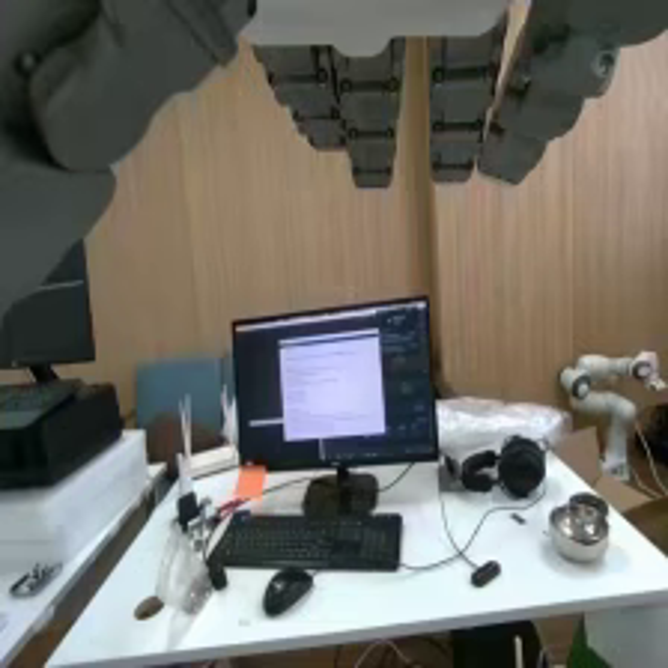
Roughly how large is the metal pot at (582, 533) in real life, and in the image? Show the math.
True size: about 10.6 cm
Endpoints: (550, 533), (606, 533)
Apparent size = 606 - 550 = 56 px
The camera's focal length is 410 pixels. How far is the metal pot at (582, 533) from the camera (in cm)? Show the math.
Distance = focal length * true size / apparent size = 410 * 10.6 / 56 = 77.6 cm
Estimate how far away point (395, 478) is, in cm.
119.8
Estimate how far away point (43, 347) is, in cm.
113.5
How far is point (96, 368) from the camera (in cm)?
289.4
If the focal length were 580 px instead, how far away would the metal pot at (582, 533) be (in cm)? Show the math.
Distance = focal length * true size / apparent size = 580 * 10.6 / 56 = 109.8 cm
